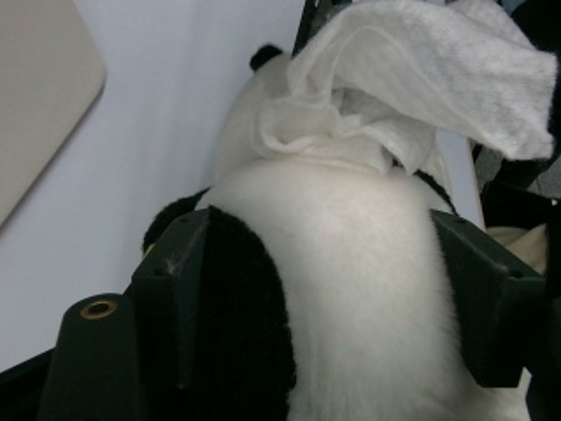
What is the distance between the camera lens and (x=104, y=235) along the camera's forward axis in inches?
10.24

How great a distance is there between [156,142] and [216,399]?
23.8 cm

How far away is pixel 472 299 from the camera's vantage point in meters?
0.082

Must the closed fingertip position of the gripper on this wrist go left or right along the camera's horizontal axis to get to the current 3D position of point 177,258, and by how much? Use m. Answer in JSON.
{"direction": "left", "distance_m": 0.032}

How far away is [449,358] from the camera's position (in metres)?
0.084

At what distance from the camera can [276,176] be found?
0.110 m

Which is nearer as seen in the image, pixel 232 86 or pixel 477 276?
pixel 477 276

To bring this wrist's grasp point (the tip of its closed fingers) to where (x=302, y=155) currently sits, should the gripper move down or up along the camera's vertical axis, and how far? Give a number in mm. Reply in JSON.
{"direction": "up", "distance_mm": 24}

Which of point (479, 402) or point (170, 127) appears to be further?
point (170, 127)

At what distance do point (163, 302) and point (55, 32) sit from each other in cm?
24.2

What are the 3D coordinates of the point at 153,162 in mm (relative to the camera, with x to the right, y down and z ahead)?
(-94, -36, 282)

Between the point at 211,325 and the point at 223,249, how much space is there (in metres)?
0.020

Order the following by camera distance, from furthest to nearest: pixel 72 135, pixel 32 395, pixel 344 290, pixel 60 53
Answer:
1. pixel 72 135
2. pixel 60 53
3. pixel 344 290
4. pixel 32 395

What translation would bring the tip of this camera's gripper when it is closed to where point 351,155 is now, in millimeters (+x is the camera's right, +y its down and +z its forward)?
(11, -24, 2)

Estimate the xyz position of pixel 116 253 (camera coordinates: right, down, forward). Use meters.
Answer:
(-0.110, 0.029, 0.256)

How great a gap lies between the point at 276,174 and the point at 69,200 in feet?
0.712

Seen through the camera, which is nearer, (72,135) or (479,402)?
(479,402)

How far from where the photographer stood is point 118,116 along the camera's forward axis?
29.6cm

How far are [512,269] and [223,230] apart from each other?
2.76 inches

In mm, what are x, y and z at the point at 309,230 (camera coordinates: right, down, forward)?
(7, 5, 94)

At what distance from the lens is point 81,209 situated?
267 mm

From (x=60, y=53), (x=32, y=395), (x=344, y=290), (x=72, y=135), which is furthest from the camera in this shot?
(x=72, y=135)

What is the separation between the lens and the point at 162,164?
281 millimetres

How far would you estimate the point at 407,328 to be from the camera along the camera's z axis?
8.5 centimetres

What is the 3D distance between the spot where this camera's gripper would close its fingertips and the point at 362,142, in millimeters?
31

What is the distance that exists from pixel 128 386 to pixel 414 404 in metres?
0.058

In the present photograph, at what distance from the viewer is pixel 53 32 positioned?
0.238 metres
